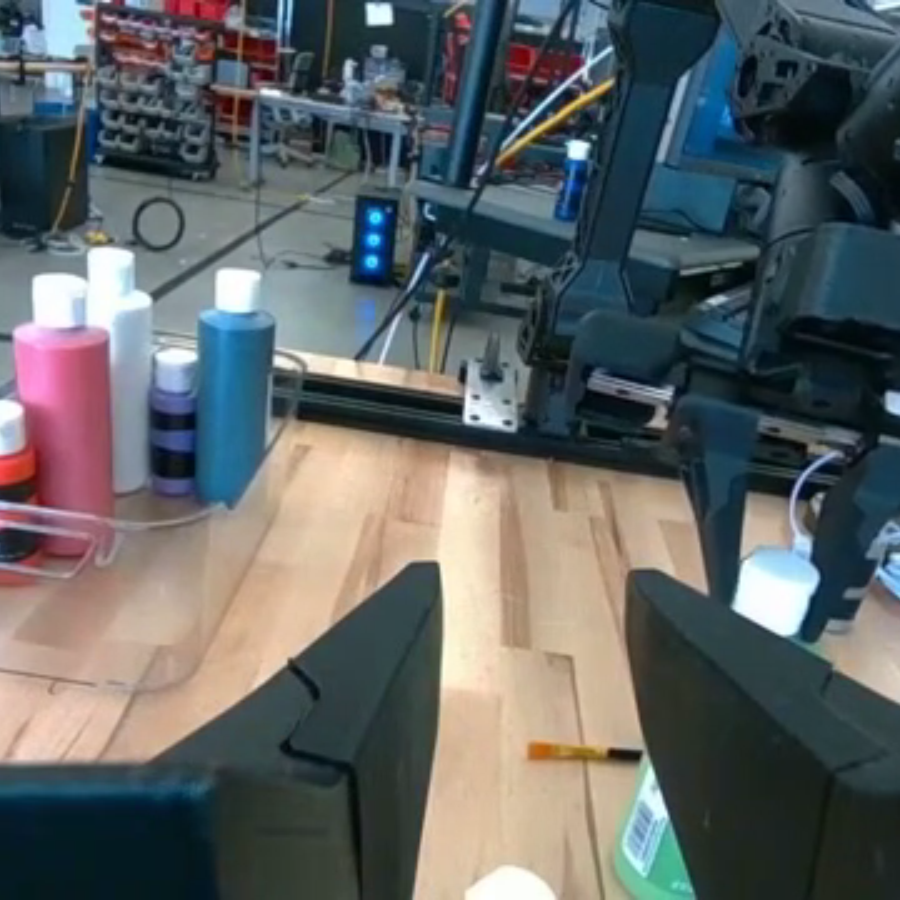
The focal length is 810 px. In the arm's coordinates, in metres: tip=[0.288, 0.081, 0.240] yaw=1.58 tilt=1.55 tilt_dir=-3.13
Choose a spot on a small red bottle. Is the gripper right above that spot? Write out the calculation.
Small red bottle: at (1, 466)
Spot straight below the gripper: below the image
Gap right in the image: about -0.247 m
Gap up in the image: about 0.304 m
Image right, in the arm's axes = (cos(yaw), sin(yaw)) = (cos(1.58), sin(1.58)) = (-0.009, 1.000)
Image up, in the arm's axes = (-sin(yaw), cos(yaw)) = (-1.000, -0.009)
Move = gap right * image right + gap up * image up = -0.247 * (-0.009, 1.000) + 0.304 * (-1.000, -0.009) = (-0.302, -0.250) m
New position = tip + move = (0.288, 0.081) + (-0.302, -0.250) = (-0.014, -0.169) m
Length of the move = sqrt((-0.302)^2 + (-0.250)^2) = 0.392 m
Lined up (within 0.02 m)? 0.392 >= 0.02, so no
